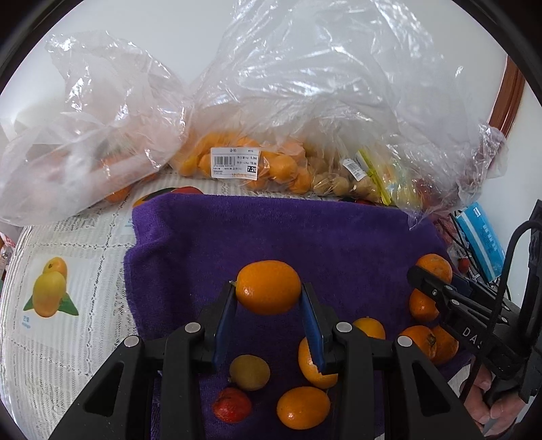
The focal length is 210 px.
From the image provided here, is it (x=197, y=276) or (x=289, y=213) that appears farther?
(x=289, y=213)

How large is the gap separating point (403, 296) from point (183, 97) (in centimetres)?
26.4

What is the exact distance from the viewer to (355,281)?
0.188 meters

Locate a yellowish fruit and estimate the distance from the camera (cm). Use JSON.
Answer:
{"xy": [250, 372], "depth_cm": 10.6}

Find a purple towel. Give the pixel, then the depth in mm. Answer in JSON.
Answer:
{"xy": [271, 234], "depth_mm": 195}

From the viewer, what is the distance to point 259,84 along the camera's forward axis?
0.127m

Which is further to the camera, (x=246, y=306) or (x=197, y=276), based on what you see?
(x=197, y=276)

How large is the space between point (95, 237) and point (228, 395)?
18.9 cm

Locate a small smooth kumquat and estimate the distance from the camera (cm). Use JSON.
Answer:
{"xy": [268, 287], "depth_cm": 10.3}

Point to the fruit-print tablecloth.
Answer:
[51,291]

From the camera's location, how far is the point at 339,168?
25.0 cm

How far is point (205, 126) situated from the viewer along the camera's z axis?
157 mm

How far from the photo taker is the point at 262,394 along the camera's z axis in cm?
11.2

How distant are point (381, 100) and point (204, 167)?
20.1 cm

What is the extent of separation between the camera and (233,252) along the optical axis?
7.08 inches

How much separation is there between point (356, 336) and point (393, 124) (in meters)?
0.192

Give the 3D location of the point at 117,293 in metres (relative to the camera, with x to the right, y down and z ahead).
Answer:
(-0.124, 0.049, 0.134)

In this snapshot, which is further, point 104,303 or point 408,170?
point 408,170

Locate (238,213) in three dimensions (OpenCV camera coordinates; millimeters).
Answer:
(-25, -19, 179)

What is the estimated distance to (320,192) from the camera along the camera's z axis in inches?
9.82

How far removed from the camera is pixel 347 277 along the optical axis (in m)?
0.189
